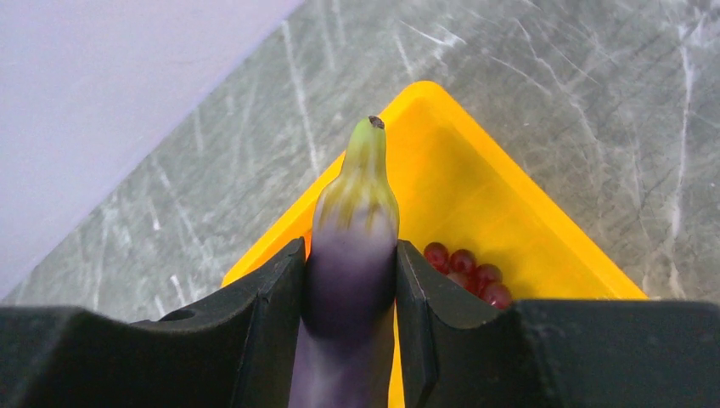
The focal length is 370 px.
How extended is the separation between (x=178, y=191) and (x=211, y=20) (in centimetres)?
20.0

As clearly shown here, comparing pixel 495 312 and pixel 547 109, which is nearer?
pixel 495 312

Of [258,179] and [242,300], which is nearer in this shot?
[242,300]

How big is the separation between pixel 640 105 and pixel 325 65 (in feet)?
0.865

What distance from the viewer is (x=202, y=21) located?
349 millimetres

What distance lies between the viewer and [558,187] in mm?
266

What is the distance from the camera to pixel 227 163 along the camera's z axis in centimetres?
41.0

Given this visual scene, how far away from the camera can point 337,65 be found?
35.6 centimetres

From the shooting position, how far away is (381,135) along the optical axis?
13.3cm

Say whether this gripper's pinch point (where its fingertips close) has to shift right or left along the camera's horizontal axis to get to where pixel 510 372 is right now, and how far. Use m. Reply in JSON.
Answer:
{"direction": "right", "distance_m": 0.020}

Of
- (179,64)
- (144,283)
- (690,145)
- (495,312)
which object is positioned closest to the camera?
(495,312)

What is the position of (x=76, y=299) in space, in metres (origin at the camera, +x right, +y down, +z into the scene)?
(-0.413, 0.138, 0.518)

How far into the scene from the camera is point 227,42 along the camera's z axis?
384 millimetres

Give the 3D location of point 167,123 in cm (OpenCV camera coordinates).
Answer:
(-24.2, -9.5, 44.5)

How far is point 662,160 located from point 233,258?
0.382 meters

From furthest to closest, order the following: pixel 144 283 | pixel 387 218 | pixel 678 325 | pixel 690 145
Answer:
1. pixel 144 283
2. pixel 690 145
3. pixel 387 218
4. pixel 678 325

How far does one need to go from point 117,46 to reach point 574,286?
1.404 feet

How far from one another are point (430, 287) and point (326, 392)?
0.068m

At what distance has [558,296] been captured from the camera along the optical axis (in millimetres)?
258

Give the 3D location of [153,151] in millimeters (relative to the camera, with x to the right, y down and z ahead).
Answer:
(-273, -65, 469)

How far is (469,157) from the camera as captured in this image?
0.290m

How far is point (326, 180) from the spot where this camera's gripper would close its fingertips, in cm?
13.7

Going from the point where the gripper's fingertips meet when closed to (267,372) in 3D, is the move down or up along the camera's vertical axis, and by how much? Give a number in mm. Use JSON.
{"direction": "down", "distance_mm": 20}

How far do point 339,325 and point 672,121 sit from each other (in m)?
0.258

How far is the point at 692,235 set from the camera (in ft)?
0.757

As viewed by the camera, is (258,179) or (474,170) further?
(258,179)

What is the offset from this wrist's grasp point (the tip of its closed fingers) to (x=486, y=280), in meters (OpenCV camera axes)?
(0.090, 0.036, 0.110)
